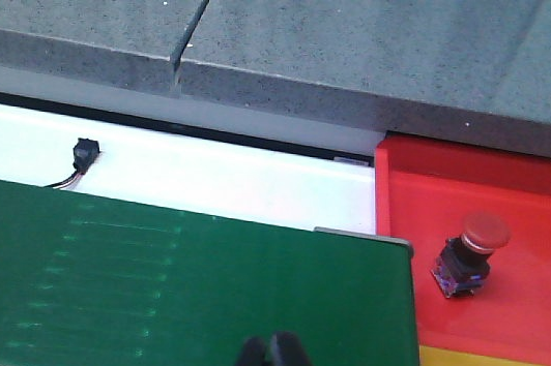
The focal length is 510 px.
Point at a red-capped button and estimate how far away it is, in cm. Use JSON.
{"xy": [486, 233], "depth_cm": 39.0}
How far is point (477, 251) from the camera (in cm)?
39.5
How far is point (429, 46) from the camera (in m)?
0.55
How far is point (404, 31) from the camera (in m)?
0.56
